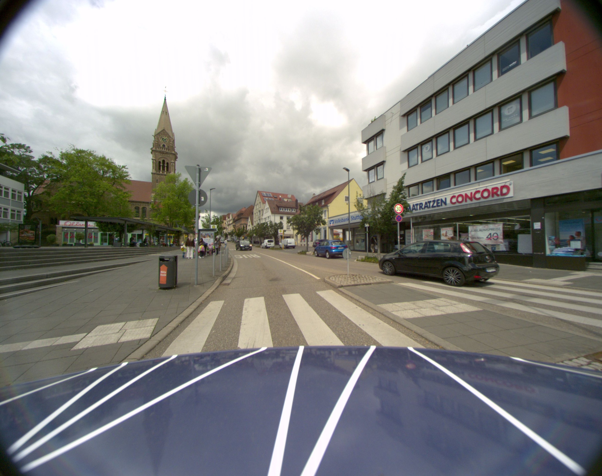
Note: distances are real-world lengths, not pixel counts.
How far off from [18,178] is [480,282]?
6499 centimetres

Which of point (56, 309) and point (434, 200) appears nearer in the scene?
point (56, 309)

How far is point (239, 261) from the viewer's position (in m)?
16.9

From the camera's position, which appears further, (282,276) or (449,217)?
(449,217)

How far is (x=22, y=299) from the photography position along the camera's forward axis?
5.46m

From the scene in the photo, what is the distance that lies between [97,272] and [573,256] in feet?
70.2

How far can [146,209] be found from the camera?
64005mm

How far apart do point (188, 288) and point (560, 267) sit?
15889 millimetres

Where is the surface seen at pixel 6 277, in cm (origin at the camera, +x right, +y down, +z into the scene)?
(-971, 121, 695)

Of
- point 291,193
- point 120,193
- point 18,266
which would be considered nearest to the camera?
point 18,266

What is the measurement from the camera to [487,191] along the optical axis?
12.1 metres

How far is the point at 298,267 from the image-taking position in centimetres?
1297

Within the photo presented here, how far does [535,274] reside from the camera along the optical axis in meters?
9.27

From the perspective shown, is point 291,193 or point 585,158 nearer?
point 585,158

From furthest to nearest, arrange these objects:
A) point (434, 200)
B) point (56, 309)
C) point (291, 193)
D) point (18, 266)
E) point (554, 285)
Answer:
point (291, 193), point (434, 200), point (18, 266), point (554, 285), point (56, 309)

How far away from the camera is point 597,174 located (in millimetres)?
8615

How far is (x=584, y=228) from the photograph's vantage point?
10.9 m

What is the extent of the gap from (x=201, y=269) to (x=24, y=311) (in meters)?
6.48

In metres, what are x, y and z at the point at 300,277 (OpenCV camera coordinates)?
(-0.09, 1.61, 9.12)

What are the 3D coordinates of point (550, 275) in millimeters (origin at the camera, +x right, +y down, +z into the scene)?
(10555, 1482, 8995)

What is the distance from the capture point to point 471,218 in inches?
515

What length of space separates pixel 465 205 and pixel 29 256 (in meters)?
22.4

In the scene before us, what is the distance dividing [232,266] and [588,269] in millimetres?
17254
